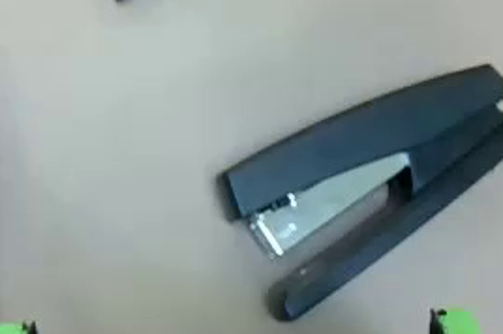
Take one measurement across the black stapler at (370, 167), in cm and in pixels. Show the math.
True span ≈ 4.9 cm
Edges: (336, 115), (413, 231)
Apparent span = √((413 − 336)² + (231 − 115)²) = 139 px
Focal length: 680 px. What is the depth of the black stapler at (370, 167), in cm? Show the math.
Depth = focal length × true span ÷ apparent span = 680 × 4.9 ÷ 139 = 24.0 cm
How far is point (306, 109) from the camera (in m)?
0.26
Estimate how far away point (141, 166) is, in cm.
24.7
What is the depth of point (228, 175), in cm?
22.8
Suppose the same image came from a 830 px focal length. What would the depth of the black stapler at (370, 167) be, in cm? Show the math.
Depth = focal length × true span ÷ apparent span = 830 × 4.9 ÷ 139 = 29.3 cm
